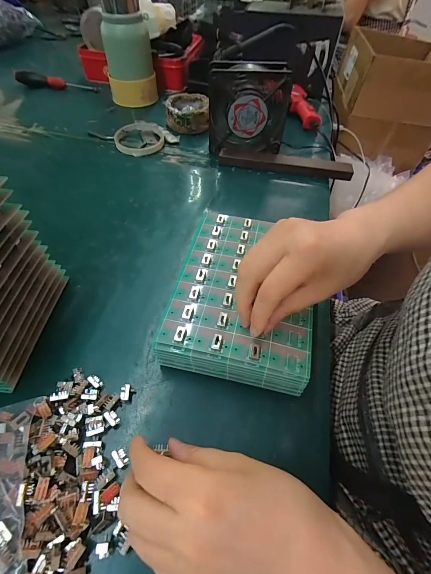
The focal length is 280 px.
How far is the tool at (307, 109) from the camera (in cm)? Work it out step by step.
Edge pixels: (292, 86), (317, 127)
Actual size across the view ≈ 9.9 cm
Size in pixels = √((317 - 292)² + (127 - 86)²) = 48 px
Depth = focal length · actual size / size in pixels = 280 · 9.9 / 48 = 57.8 cm
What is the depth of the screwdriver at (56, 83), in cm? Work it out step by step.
Edge pixels: (13, 75), (98, 92)
Actual size across the view ≈ 19.2 cm
Size in pixels = √((98 - 13)² + (92 - 75)²) = 87 px
Depth = focal length · actual size / size in pixels = 280 · 19.2 / 87 = 61.8 cm
